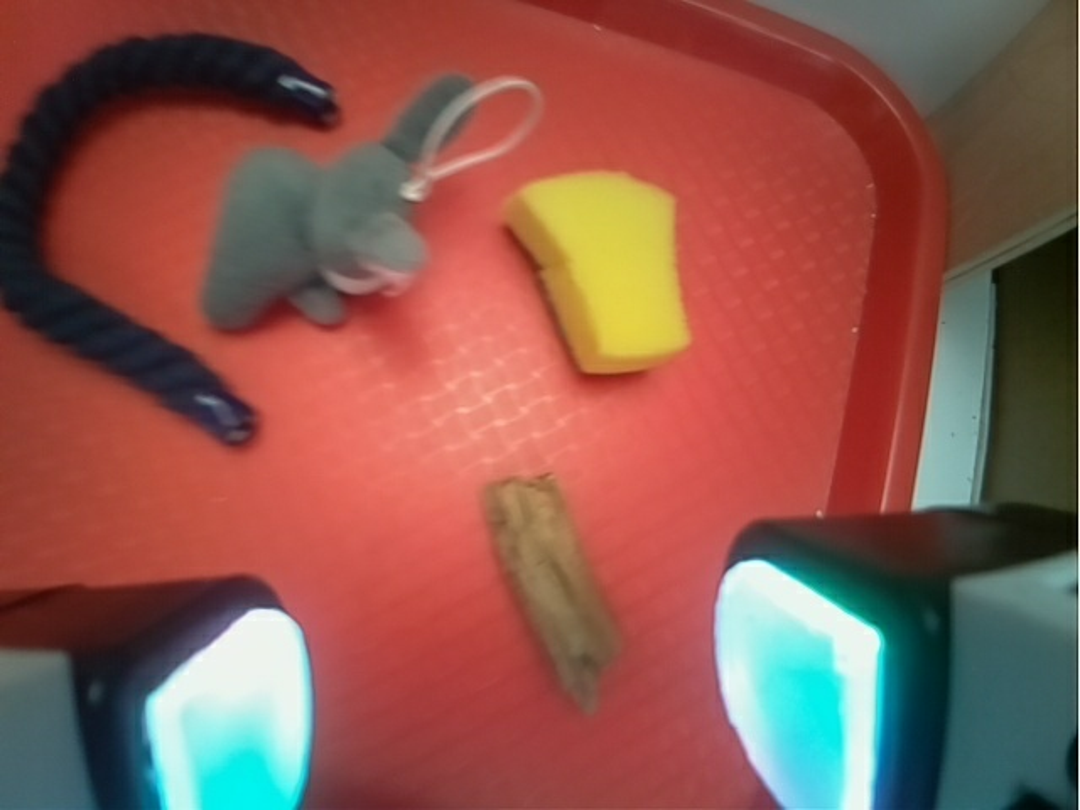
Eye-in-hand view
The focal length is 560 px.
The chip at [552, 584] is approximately 2 centimeters in width.
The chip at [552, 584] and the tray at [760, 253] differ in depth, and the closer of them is the chip.
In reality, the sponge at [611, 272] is 4 centimeters wide.
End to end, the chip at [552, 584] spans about 6 centimeters.
